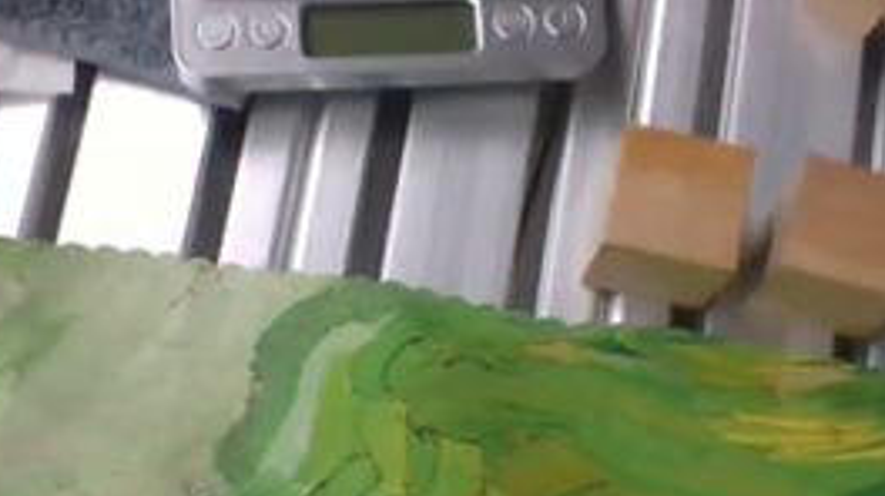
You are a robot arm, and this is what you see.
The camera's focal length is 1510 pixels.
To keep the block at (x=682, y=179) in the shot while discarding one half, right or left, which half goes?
left
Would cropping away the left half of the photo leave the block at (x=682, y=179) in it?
yes
